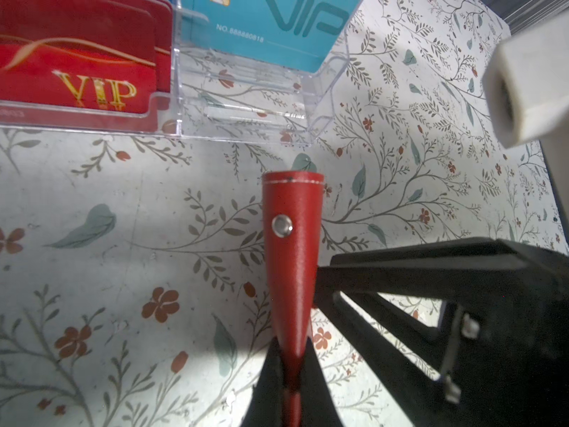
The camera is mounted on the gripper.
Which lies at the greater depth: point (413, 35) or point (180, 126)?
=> point (413, 35)
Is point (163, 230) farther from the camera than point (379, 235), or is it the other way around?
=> point (379, 235)
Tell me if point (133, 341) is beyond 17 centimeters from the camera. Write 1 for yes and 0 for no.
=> 0
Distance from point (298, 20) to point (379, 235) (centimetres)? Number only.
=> 16.0
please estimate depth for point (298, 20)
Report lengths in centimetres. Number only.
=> 13.6
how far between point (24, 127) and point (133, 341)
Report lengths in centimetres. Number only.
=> 10.7
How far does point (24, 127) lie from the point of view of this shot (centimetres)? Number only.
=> 11.4
